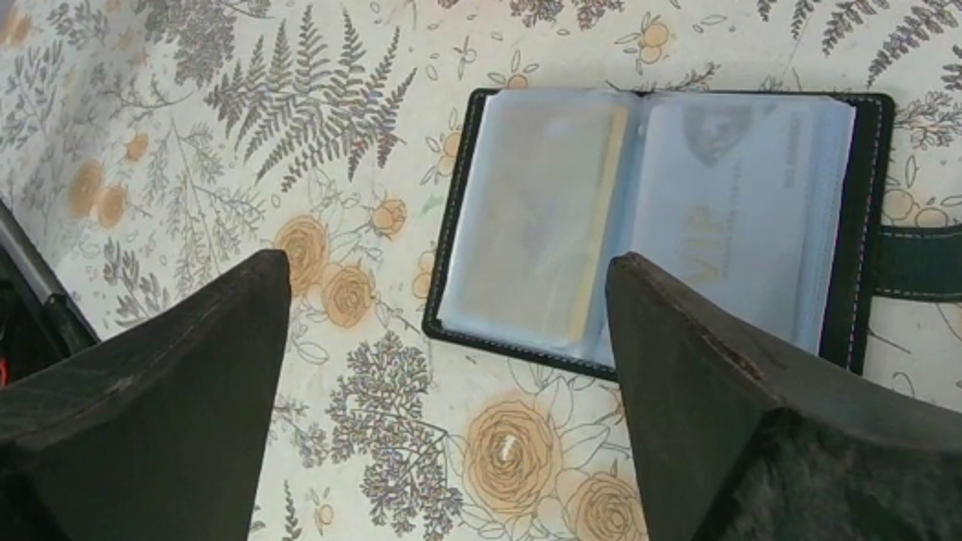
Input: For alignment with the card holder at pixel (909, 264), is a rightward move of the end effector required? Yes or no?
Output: Yes.
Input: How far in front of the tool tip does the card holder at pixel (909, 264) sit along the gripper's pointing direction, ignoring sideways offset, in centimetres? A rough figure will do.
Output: About 4 centimeters.
